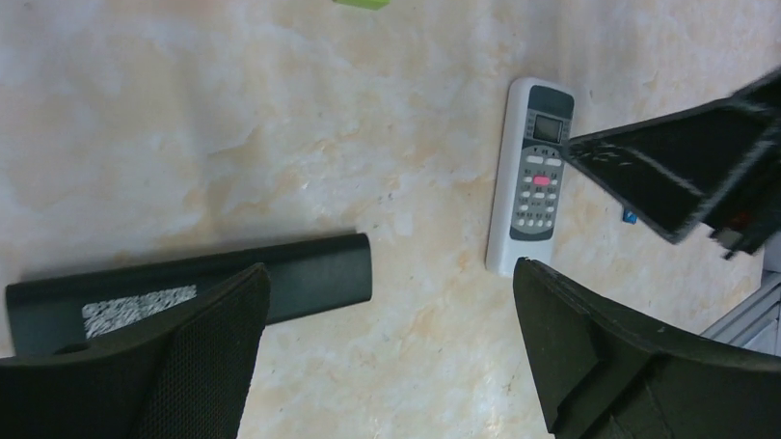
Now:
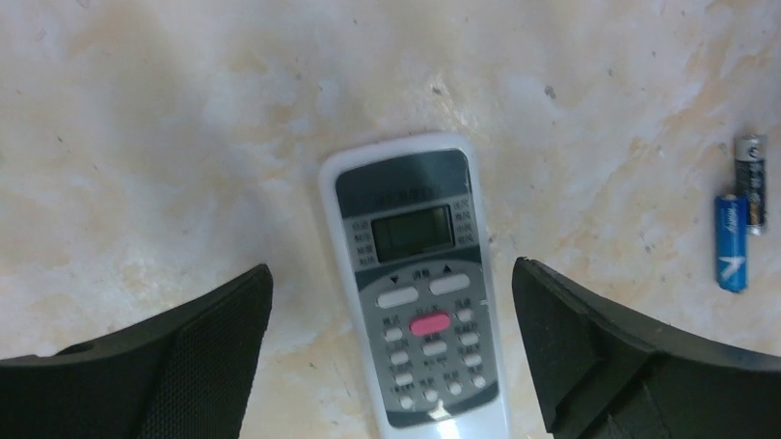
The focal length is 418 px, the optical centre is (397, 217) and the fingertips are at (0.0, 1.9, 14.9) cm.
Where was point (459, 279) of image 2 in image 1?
[557, 161]
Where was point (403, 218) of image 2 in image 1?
[547, 119]
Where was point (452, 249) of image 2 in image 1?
[558, 144]
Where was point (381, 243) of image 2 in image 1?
[536, 128]
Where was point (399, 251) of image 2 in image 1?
[541, 135]
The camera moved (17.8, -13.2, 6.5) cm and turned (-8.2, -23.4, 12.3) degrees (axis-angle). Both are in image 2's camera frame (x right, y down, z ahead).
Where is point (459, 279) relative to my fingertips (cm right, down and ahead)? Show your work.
Match in image 1: (557, 161)
Lens distortion: small
Corrected for the turn = (557, 161) rotated by (8.2, 23.4, -12.3) degrees = (786, 3)
Parallax in x = 786 - 459 = 327 px
Pixels from centre = 786 - 397 = 389 px
Depth = (focal length · move right - pixels from centre · move ahead) / parallax = (418 · 17.8 - 389 · 6.5) / 327 = (7440.4 - 2528.5) / 327 = 4911.9 / 327 = 15.0 cm
Right of the camera = (x - centre x) · depth / focal length = (459 - 397) · 15.0 / 418 = 2.2 cm
Down from the camera = (y - centre y) · depth / focal length = (279 - 217) · 15.0 / 418 = 2.2 cm
Offset = (right, down, depth) - fingertips = (2.2, 2.2, 15.0) - (0.0, 1.9, 14.9) = (2.2, 0.3, 0.1) cm
Between the fingers? maybe
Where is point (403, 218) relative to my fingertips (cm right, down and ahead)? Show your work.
Match in image 1: (547, 119)
Lens distortion: small
Corrected for the turn = (547, 119) rotated by (8.2, 23.4, -12.3) degrees = (761, -49)
Parallax in x = 761 - 403 = 358 px
Pixels from centre = 761 - 397 = 364 px
Depth = (focal length · move right - pixels from centre · move ahead) / parallax = (418 · 17.8 - 364 · 6.5) / 358 = (7440.4 - 2366) / 358 = 5074.4 / 358 = 14.2 cm
Right of the camera = (x - centre x) · depth / focal length = (403 - 397) · 14.2 / 418 = 0.2 cm
Down from the camera = (y - centre y) · depth / focal length = (218 - 217) · 14.2 / 418 = 0.0 cm
Offset = (right, down, depth) - fingertips = (0.2, 0.0, 14.2) - (0.0, 1.9, 14.9) = (0.2, -1.9, -0.7) cm
Between the fingers? maybe
